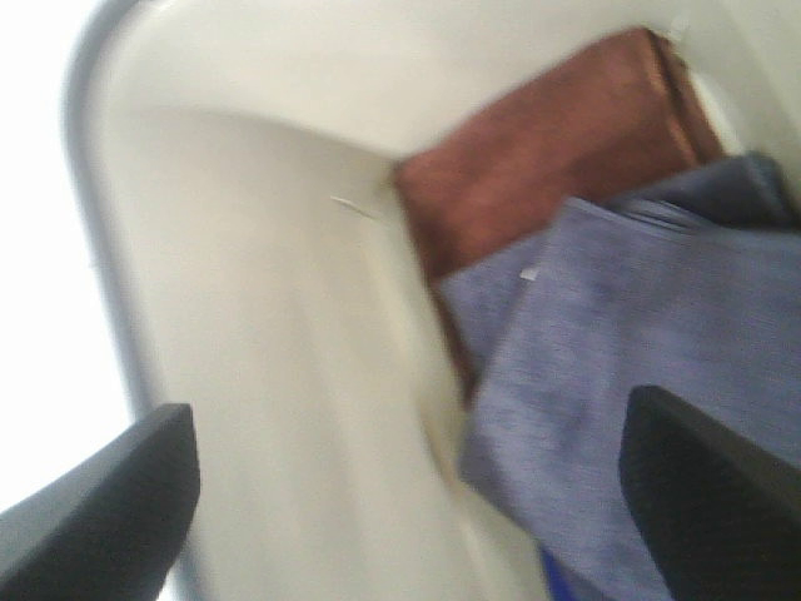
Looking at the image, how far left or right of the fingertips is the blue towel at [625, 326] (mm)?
Right: 104 mm

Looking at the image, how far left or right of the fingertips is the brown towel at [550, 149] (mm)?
Right: 83 mm

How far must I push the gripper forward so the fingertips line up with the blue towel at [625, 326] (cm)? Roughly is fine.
15 cm

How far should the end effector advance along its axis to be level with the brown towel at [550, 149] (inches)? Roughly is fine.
9 in

